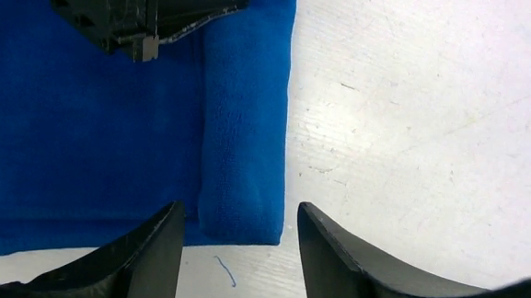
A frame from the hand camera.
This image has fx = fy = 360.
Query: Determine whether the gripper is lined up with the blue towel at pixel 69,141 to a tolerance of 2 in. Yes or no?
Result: No.
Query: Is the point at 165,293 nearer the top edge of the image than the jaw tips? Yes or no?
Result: No.
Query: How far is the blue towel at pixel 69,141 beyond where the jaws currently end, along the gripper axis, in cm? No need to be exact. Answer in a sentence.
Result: The approach depth from the fingertips to the blue towel at pixel 69,141 is about 6 cm.
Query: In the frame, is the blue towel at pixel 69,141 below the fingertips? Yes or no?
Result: No.
